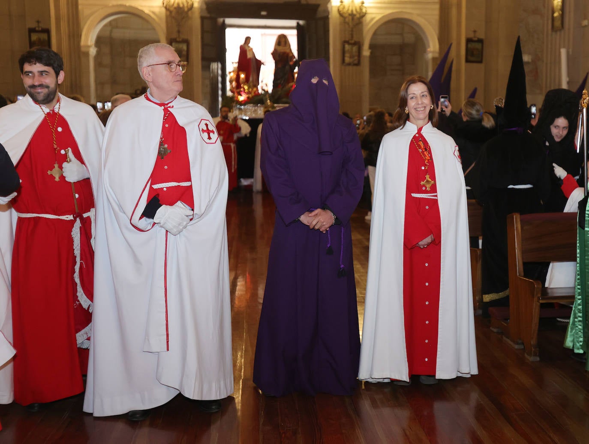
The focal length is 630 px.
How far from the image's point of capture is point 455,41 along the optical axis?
15969mm

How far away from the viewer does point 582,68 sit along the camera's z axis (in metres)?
10.8

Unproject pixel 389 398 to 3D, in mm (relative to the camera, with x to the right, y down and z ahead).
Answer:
(581, 1077, 3809)

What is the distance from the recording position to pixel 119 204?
344 cm

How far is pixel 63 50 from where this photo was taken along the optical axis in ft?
49.4

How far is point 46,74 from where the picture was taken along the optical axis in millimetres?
3727

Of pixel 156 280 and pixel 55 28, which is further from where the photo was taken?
pixel 55 28

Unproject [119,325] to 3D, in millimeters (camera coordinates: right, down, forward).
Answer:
(-988, 588, 3537)

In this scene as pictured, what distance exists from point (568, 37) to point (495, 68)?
4.31m

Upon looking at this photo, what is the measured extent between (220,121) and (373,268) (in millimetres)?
10501

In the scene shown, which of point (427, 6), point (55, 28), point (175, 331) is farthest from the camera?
point (427, 6)

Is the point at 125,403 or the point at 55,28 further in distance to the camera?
the point at 55,28

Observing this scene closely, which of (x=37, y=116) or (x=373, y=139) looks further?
(x=373, y=139)

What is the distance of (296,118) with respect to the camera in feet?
12.5

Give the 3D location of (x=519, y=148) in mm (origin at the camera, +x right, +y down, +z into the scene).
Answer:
(1852, -606, 5148)

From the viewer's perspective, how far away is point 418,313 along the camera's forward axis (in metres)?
3.99

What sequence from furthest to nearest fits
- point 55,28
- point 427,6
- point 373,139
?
1. point 427,6
2. point 55,28
3. point 373,139

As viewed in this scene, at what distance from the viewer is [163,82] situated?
11.6 ft

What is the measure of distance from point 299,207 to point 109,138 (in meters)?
1.15

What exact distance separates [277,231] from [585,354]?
2.39 metres

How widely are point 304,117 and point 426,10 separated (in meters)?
17.5

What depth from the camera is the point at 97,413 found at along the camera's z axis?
139 inches

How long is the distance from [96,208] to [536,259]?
10.4 ft
